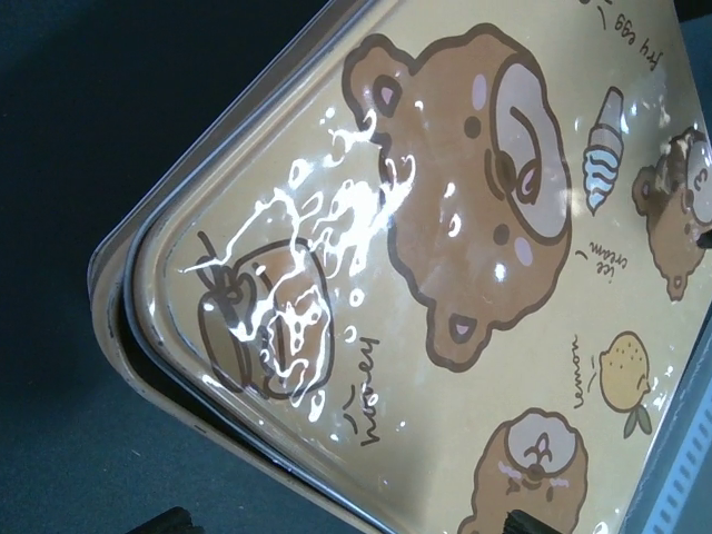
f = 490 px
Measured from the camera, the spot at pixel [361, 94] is 3.7 inches away.
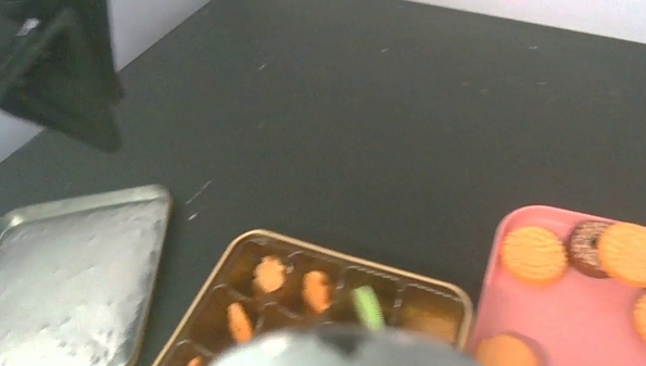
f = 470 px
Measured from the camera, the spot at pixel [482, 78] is 19.5 inches away.
